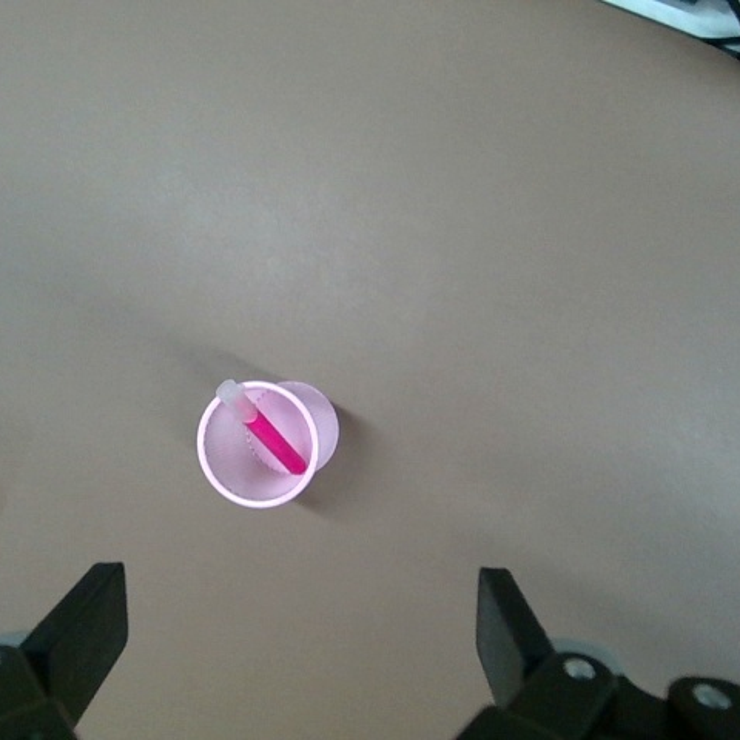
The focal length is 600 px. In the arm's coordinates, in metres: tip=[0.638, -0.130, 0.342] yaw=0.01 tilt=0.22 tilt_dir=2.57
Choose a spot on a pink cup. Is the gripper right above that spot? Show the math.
Pink cup: at (239, 466)
Going straight down, the gripper lands at: (403, 464)
Gap right in the image ≈ -0.125 m
Gap up in the image ≈ 0.002 m
Image right, in the arm's axes = (cos(yaw), sin(yaw)) = (cos(0.01), sin(0.01)) = (1.000, 0.010)
Image up, in the arm's axes = (-sin(yaw), cos(yaw)) = (-0.010, 1.000)
Move = gap right × image right + gap up × image up = -0.125 × (1.000, 0.010) + 0.002 × (-0.010, 1.000) = (-0.125, 0.001) m
Goal = tip + move = (0.638, -0.130) + (-0.125, 0.001) = (0.513, -0.129) m
Distance to move = √((-0.125)² + 0.001²) = 0.125 m
Lined up (within 0.02 m)? 0.125 ≥ 0.02, so no
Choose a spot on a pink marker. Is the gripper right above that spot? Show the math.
Pink marker: at (230, 392)
Going straight down, the gripper lands at: (403, 464)
Gap right in the image ≈ -0.106 m
Gap up in the image ≈ 0.060 m
Image right, in the arm's axes = (cos(yaw), sin(yaw)) = (cos(0.01), sin(0.01)) = (1.000, 0.010)
Image up, in the arm's axes = (-sin(yaw), cos(yaw)) = (-0.010, 1.000)
Move = gap right × image right + gap up × image up = -0.106 × (1.000, 0.010) + 0.060 × (-0.010, 1.000) = (-0.107, 0.059) m
Goal = tip + move = (0.638, -0.130) + (-0.107, 0.059) = (0.531, -0.071) m
Distance to move = √((-0.107)² + 0.059²) = 0.122 m
Lined up (within 0.02 m)? 0.122 ≥ 0.02, so no
